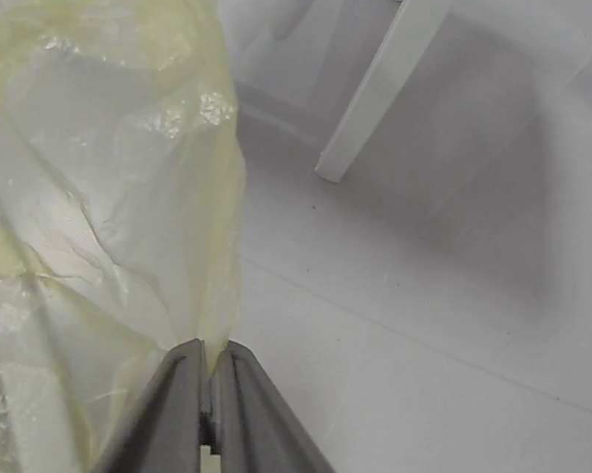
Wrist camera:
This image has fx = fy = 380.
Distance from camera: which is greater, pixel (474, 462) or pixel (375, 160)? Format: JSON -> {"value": "pixel (375, 160)"}
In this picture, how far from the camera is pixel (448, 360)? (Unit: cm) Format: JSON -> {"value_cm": 33.4}
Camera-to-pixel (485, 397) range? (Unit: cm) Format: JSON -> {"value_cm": 33.0}
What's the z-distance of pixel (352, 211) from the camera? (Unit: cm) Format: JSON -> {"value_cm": 36.4}
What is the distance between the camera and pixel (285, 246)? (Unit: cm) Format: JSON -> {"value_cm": 33.3}
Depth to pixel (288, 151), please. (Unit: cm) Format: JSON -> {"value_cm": 37.0}
